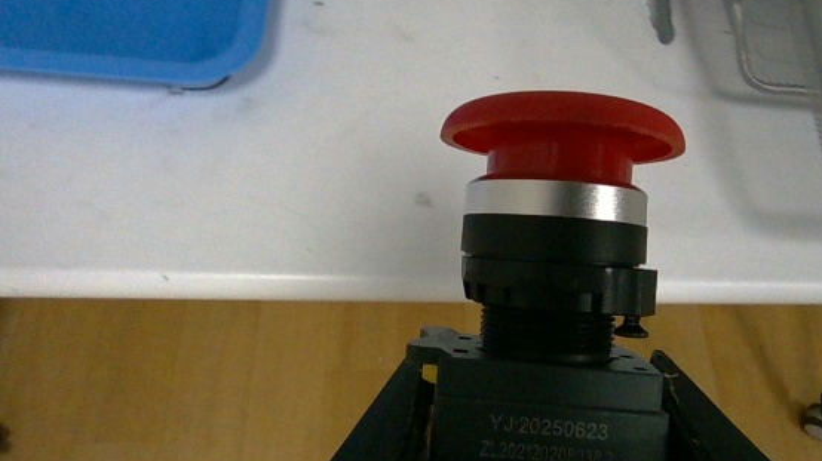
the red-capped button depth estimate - 8 centimeters
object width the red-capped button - 1 centimeter
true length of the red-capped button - 4 centimeters
